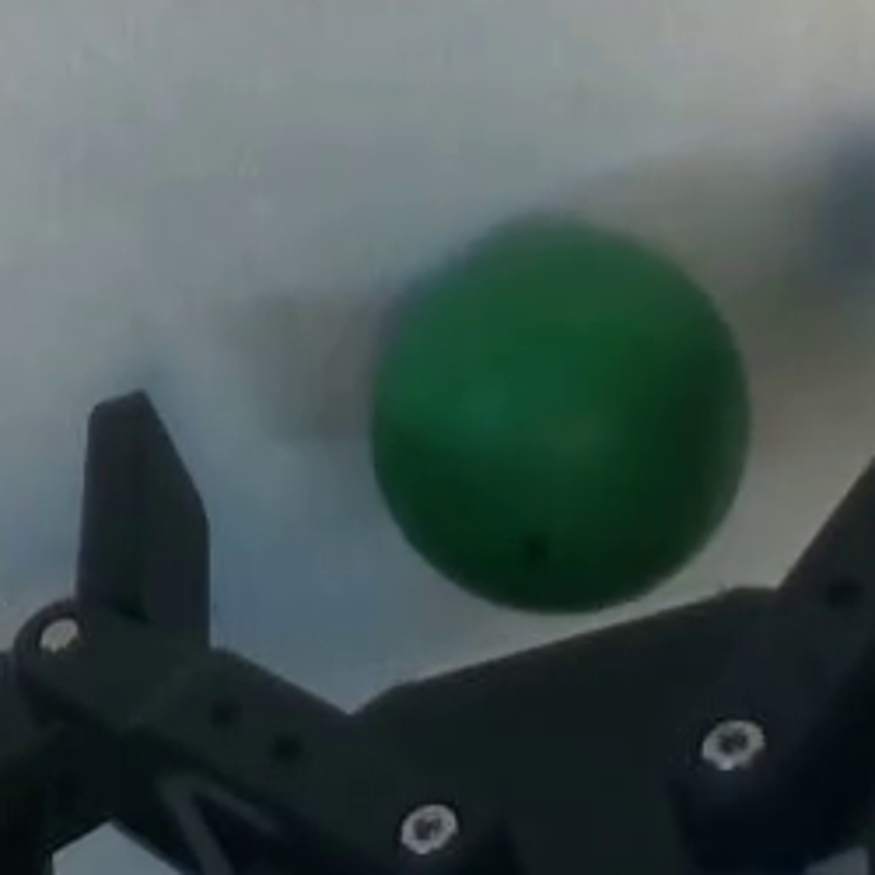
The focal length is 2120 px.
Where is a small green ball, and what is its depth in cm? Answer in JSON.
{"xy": [561, 414], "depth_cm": 22.3}
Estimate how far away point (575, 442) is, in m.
0.22
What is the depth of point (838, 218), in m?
0.25
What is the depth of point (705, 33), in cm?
23.5
